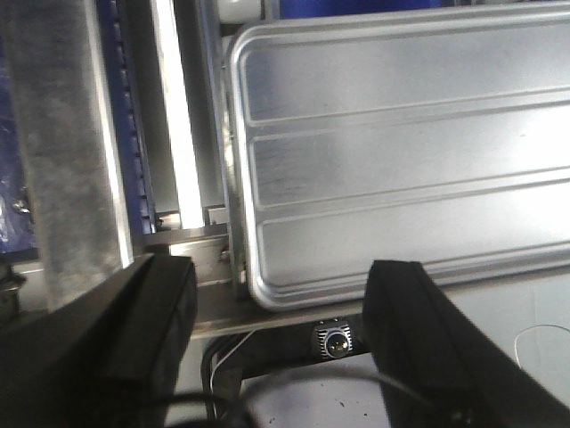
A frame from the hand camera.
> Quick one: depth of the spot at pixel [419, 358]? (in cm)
8 cm
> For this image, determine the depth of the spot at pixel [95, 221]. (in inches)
8 in
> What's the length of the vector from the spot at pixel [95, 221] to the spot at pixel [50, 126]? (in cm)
5 cm
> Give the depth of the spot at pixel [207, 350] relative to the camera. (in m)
0.93 m
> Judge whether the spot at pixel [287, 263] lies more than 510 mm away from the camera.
no
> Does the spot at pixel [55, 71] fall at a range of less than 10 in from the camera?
yes
